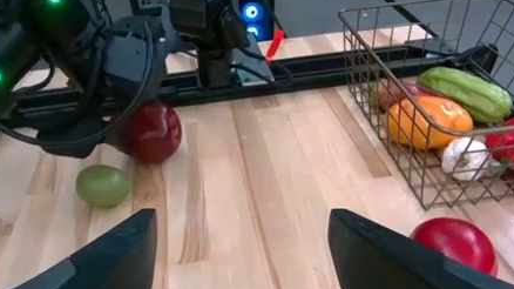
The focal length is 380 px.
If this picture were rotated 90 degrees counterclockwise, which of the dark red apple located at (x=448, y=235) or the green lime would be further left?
the green lime

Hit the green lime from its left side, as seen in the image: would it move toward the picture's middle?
yes

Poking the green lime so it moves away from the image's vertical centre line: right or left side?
right

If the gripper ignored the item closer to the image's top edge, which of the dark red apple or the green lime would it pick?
the dark red apple

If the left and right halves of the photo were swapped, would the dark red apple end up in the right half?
no

